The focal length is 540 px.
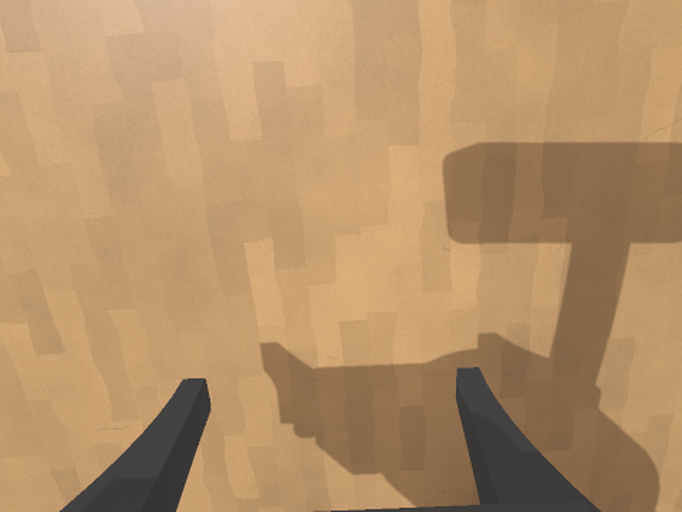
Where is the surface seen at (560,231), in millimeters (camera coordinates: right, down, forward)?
(63, -7, 150)

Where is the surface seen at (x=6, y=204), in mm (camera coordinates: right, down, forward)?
(-90, -14, 151)

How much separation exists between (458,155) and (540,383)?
0.081 meters

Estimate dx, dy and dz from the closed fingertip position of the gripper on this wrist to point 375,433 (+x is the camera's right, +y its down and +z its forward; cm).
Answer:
(1.4, 2.7, 4.8)

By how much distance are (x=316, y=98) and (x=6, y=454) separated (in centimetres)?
15.6

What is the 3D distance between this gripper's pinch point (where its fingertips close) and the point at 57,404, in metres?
0.101

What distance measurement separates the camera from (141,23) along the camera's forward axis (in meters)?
0.132

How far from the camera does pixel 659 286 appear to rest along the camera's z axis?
15.7 centimetres

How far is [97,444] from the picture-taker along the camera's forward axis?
183 mm

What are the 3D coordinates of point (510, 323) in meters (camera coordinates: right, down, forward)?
(0.052, 0.021, 0.162)

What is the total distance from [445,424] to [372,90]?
0.110 m

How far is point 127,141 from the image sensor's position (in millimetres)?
143

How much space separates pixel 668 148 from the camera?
0.461 ft

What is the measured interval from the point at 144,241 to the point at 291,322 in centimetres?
4.8

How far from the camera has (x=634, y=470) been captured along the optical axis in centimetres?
18.5

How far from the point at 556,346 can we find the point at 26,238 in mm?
159

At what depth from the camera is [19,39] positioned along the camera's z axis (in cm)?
13.4

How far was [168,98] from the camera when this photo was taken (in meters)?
0.139

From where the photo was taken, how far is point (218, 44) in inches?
5.26

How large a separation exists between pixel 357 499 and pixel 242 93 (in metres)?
0.142
